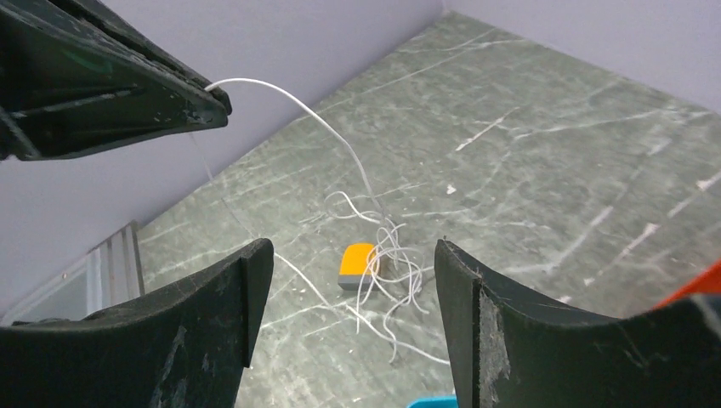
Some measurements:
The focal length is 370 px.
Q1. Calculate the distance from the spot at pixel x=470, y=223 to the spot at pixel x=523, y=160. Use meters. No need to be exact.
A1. 0.11 meters.

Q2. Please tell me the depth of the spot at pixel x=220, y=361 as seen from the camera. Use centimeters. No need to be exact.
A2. 10 centimeters.

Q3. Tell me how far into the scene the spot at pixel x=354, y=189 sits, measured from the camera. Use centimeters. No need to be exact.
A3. 52 centimeters.

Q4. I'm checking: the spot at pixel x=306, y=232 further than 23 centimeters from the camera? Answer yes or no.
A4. Yes.

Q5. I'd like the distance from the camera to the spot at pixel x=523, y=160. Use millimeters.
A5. 453 millimeters.

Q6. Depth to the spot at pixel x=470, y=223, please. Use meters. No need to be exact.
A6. 0.43 meters.

